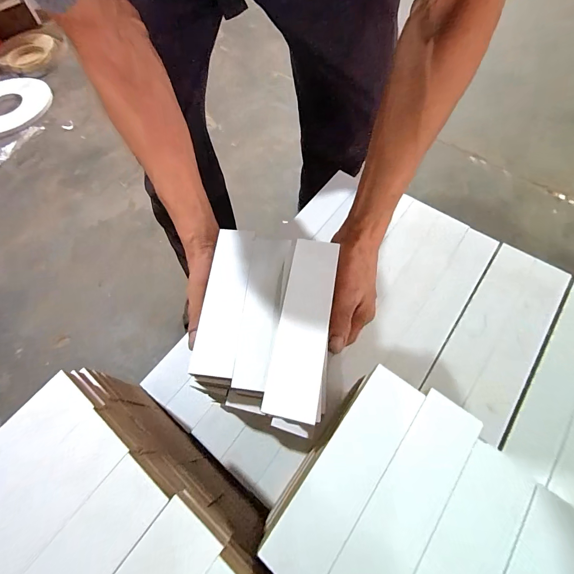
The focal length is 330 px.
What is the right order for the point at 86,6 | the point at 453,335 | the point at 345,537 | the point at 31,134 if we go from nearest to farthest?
the point at 345,537, the point at 86,6, the point at 453,335, the point at 31,134

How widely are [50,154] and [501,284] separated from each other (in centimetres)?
138.5

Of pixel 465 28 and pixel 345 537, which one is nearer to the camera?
pixel 345 537

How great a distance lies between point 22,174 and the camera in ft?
3.50

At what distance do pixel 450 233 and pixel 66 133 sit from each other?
1.35 meters

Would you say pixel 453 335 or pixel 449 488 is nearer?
pixel 449 488

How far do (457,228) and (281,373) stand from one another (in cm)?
40.1

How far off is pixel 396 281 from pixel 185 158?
32.6cm

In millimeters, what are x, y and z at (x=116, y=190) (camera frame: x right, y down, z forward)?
(-556, -316, 993)

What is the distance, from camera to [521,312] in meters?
0.46

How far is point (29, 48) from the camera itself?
4.548 ft

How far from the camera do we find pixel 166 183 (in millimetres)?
333

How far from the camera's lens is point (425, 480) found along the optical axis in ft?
0.78

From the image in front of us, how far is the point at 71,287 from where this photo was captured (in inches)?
34.51

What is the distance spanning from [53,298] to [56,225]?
0.26 metres

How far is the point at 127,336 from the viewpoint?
2.709 ft

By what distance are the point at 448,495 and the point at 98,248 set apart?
1.00 m

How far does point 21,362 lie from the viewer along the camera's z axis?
0.78m

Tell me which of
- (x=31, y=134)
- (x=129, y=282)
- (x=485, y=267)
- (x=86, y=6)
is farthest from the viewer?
(x=31, y=134)

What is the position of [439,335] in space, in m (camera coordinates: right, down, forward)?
(0.191, 0.059, 0.436)

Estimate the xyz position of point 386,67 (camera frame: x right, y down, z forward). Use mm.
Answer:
(144, -324, 467)

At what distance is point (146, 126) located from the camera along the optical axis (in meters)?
0.32

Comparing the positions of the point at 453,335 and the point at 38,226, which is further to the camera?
the point at 38,226
